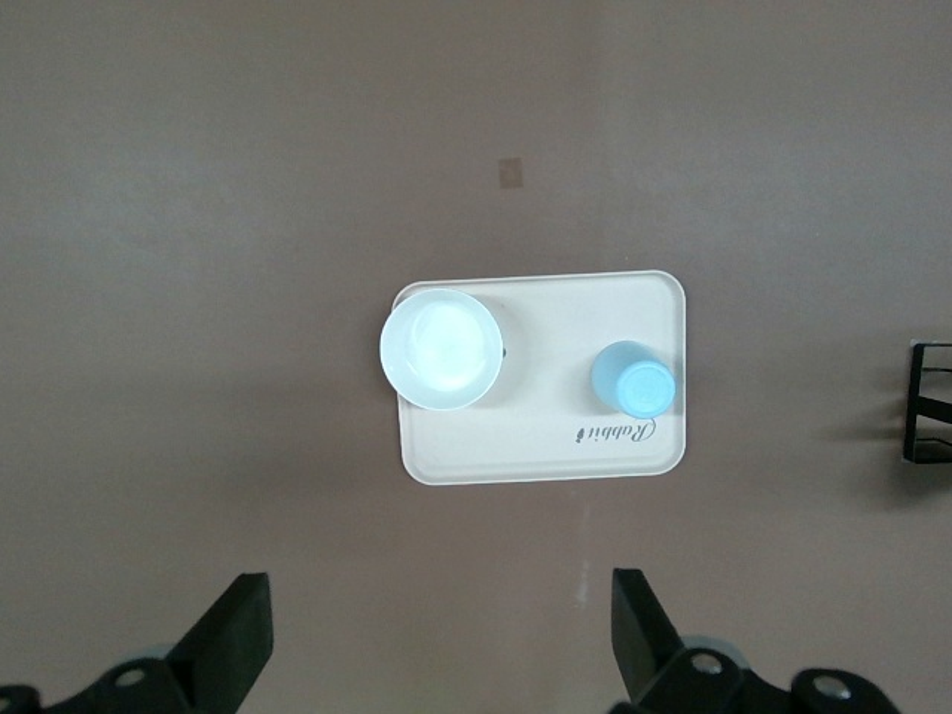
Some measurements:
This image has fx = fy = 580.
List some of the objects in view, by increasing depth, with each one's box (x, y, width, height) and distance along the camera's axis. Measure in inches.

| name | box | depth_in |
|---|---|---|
| light blue cup | [591, 341, 86, 78] | 20.8 |
| white bowl | [381, 289, 122, 122] | 23.3 |
| black metal rack | [903, 342, 49, 122] | 24.2 |
| white rectangular tray | [394, 271, 292, 214] | 24.5 |

